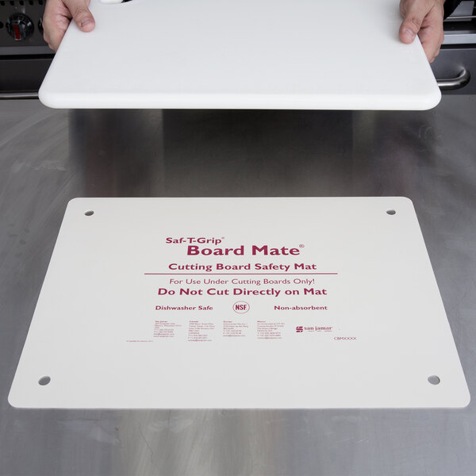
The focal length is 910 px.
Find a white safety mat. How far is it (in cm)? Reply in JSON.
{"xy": [240, 309], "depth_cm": 102.2}
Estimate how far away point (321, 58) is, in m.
1.09
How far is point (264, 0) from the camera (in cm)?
121.2
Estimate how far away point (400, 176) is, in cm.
119.5
